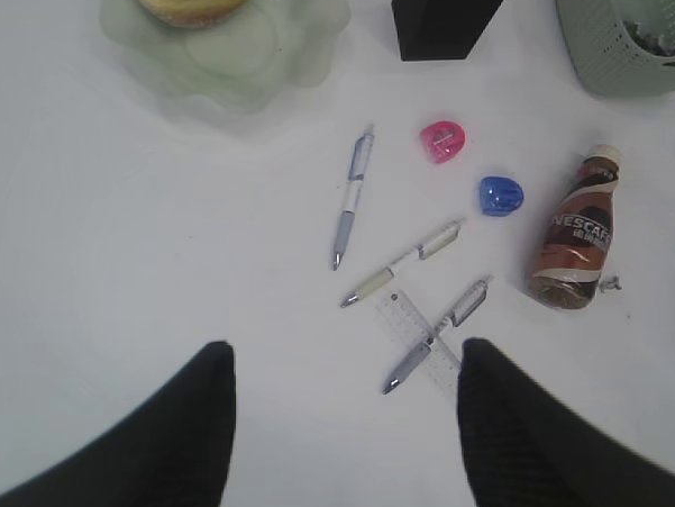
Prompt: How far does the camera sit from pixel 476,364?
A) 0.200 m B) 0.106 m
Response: B

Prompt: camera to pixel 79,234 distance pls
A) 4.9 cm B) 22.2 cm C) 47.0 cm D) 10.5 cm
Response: C

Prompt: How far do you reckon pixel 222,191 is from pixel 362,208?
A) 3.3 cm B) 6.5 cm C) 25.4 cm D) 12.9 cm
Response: D

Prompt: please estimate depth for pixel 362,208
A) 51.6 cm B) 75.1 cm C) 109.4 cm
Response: A

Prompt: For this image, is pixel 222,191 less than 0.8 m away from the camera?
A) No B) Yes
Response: B

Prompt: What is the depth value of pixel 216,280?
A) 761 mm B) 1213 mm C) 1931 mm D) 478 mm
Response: D

